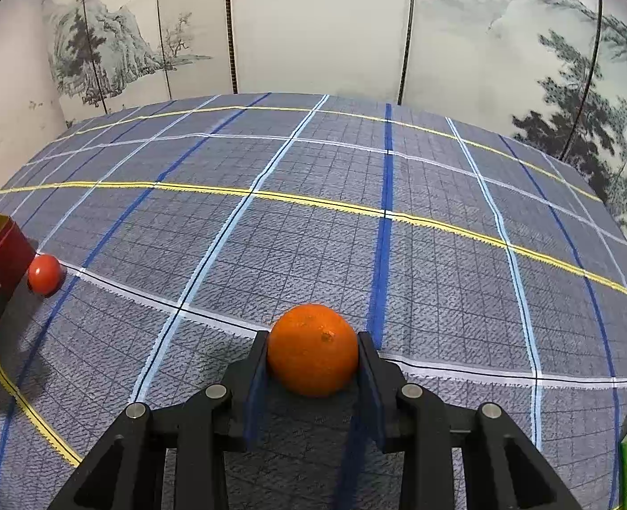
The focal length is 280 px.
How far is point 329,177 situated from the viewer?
0.740ft

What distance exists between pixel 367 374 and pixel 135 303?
0.448 feet

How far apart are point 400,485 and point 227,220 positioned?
18.8 cm

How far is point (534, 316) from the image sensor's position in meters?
0.135

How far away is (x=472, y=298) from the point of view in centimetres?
14.5

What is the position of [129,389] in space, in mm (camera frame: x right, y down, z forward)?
(-93, 66, 103)

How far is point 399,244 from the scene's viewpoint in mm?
173

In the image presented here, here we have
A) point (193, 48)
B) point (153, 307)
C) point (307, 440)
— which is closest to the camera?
point (307, 440)

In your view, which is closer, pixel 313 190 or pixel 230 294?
pixel 230 294

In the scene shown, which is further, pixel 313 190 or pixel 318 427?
pixel 313 190

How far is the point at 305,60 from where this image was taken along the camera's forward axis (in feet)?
2.056

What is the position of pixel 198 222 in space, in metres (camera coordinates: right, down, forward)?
(-0.083, -0.025, 0.186)

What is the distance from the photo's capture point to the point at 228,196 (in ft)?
0.677

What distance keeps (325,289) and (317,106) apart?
12.70 inches

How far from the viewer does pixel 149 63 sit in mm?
828

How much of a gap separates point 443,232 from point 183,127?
0.355m

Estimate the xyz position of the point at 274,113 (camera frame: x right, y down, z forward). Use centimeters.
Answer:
(-5.4, -19.8, 34.4)

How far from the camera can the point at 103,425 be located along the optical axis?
0.087 meters

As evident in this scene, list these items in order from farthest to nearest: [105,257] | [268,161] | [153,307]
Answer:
[268,161], [105,257], [153,307]

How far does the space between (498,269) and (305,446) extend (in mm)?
165

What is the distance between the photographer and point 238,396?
0.073 meters

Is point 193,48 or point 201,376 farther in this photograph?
point 193,48

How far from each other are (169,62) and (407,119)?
1051mm
